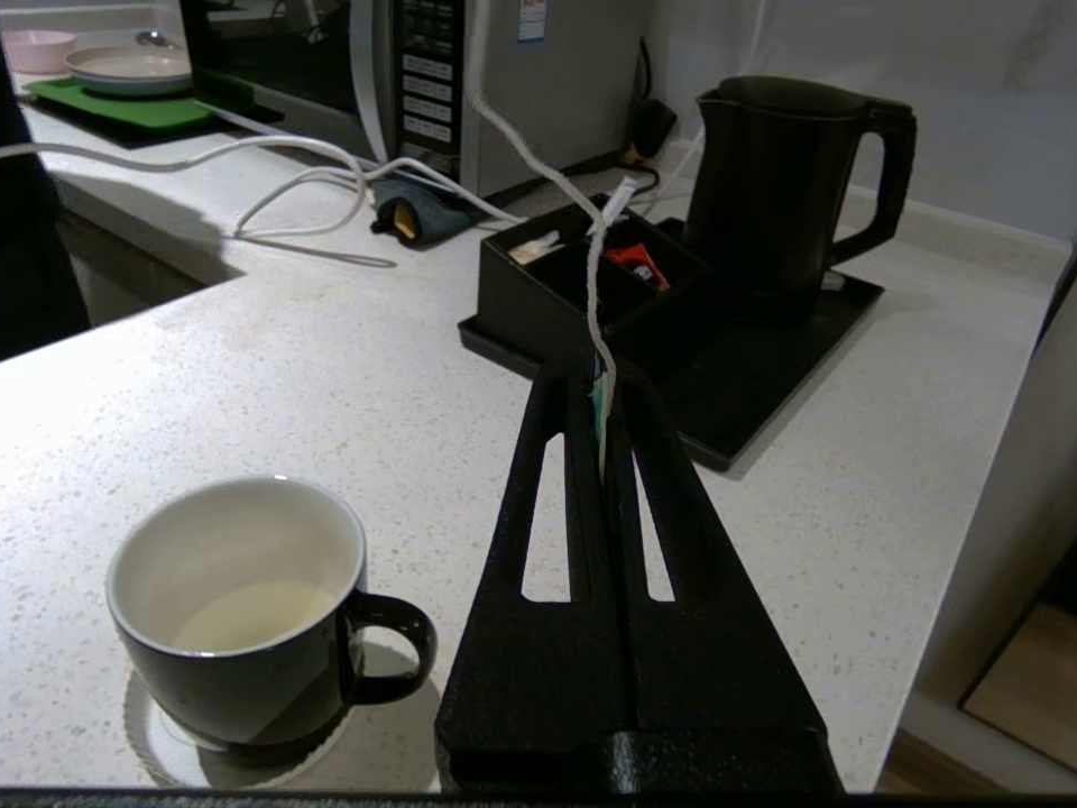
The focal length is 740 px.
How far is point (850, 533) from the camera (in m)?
0.45
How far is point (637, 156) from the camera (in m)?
0.98
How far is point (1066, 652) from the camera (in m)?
1.27
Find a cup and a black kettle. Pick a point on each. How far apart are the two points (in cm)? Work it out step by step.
Cup: at (244, 607), depth ~ 31.7 cm
Black kettle: at (788, 125), depth ~ 55.5 cm
Offset across the image ~ 43.8 cm
Depth offset = 55.5 - 31.7 = 23.8 cm
Total distance = sqrt(offset across the image**2 + depth offset**2) = sqrt(43.8**2 + 23.8**2) = 49.8 cm
